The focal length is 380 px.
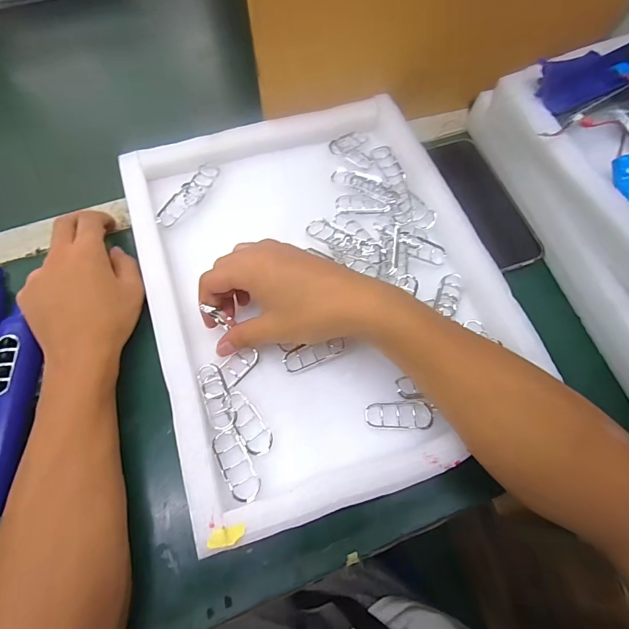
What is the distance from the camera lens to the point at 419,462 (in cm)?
26.1

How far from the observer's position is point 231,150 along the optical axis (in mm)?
388

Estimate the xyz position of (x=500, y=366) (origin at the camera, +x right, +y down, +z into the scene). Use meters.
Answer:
(0.119, 0.034, 0.244)

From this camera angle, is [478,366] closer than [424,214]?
Yes

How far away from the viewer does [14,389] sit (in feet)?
0.983

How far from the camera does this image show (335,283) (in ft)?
0.857

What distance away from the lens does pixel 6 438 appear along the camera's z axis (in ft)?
0.946

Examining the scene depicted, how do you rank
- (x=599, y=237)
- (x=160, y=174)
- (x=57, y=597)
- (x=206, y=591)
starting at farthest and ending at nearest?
(x=160, y=174) → (x=599, y=237) → (x=206, y=591) → (x=57, y=597)

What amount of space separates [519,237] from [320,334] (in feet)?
0.885

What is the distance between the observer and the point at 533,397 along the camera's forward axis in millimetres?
229

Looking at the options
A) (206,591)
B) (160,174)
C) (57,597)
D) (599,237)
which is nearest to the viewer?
(57,597)

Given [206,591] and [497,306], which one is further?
[497,306]

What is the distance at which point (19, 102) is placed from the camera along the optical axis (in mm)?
562

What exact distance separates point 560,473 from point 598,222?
211 mm

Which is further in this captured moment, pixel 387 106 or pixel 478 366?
pixel 387 106

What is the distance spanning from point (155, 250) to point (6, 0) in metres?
0.471

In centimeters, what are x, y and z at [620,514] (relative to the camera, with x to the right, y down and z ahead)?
(17.8, 11.7, 22.1)

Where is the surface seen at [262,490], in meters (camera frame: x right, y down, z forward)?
(-0.037, 0.125, 0.269)

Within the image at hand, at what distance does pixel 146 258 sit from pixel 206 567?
0.800 ft

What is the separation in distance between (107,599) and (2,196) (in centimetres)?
60.0

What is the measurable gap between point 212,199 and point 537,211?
316 mm

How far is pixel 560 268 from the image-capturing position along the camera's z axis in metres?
0.358

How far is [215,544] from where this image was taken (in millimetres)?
239
